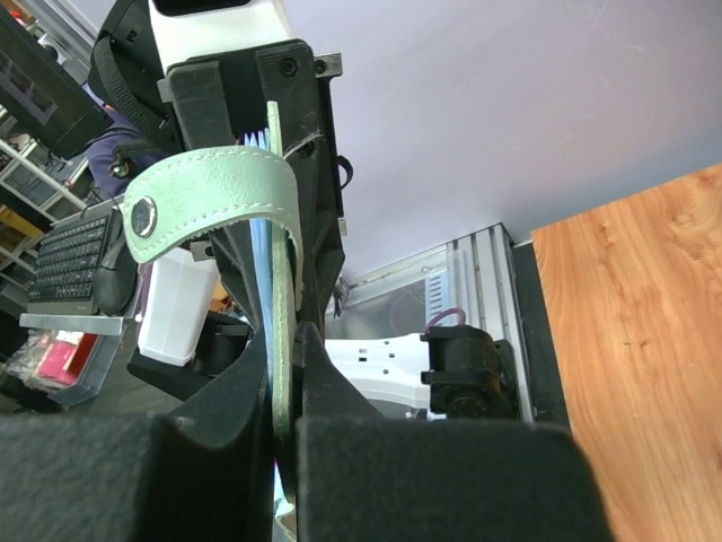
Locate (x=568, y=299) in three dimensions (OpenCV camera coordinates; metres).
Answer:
(0.252, 0.035, 0.623)

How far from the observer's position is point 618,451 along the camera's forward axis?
49.2 cm

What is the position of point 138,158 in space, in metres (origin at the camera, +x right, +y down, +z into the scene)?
(-0.630, -0.318, 1.310)

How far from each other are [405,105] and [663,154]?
331 millimetres

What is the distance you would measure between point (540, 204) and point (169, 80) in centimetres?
64.4

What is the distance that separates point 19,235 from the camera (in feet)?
13.446

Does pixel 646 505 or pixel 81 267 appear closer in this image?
pixel 646 505

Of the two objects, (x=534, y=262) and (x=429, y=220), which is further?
(x=429, y=220)

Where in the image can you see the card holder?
(282, 305)

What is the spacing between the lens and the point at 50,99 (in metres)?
0.530

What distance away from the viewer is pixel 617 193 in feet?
2.302

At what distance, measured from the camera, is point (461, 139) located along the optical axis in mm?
663

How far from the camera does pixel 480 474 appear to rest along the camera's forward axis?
0.032 metres

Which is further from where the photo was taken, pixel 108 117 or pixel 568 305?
pixel 568 305

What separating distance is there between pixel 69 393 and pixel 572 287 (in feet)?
11.387

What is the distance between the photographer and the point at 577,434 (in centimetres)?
52.2

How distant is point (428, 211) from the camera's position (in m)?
0.762

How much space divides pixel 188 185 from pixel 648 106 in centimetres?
65.0
